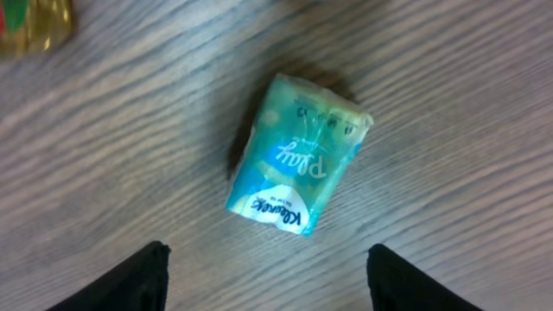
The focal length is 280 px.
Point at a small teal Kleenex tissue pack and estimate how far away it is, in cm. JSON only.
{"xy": [298, 164], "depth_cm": 13.5}
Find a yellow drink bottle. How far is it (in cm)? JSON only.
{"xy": [34, 21], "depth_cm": 13.1}
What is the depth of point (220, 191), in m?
0.17
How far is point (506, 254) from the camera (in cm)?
19.7
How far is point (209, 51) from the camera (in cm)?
14.1
